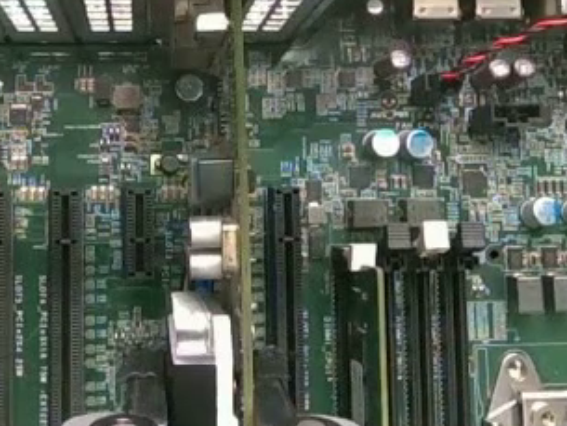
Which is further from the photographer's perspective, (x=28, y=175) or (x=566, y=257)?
(x=566, y=257)

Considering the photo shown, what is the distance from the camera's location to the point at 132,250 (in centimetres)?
20.7

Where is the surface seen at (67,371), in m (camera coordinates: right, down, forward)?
(-0.061, 0.045, 0.205)

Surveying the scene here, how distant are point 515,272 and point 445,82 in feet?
0.20

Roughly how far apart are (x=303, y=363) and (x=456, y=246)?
0.175ft

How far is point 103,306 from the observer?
0.679 ft

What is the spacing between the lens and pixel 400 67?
21.4 cm

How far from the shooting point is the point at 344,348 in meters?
0.22

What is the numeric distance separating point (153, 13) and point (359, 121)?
0.08 m

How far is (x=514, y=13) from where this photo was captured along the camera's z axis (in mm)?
215

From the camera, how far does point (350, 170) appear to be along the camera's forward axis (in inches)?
8.69

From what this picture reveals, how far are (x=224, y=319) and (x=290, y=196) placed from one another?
0.238 feet

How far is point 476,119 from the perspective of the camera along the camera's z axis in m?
0.22

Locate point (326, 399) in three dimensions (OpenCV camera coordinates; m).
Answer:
(0.011, 0.052, 0.218)

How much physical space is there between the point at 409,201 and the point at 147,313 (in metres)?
0.08

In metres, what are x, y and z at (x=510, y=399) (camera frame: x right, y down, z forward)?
(0.064, 0.052, 0.229)

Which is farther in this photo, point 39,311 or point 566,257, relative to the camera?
point 566,257

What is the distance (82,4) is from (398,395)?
139 millimetres

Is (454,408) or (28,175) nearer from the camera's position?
(28,175)

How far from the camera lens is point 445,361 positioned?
22.3 cm

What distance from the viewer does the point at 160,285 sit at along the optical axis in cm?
21.0
